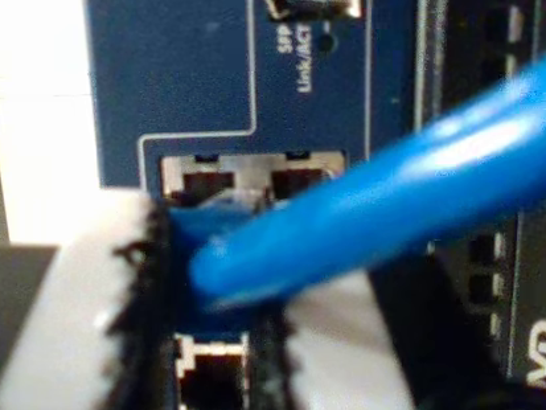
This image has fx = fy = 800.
How far back from the lens is the blue switch seen at <184, 35>, in mm? Number only.
112
What's the distance to point <57, 343> from the camera position, in mm? Number only.
73
quick check: point <218, 91> or point <7, 267> closer to cam?
point <7, 267>
At what distance from the camera does point <324, 397> appear, in mm? Number only.
67
Find the distance between point <57, 343> and the blue switch seen at <184, 35>. In mm, please. Number only.
54
Along the viewing direction, how far away is point <364, 142>, in mm? Number only.
117
i need the depth for point <380, 134>
In mm, please. Number only.
117
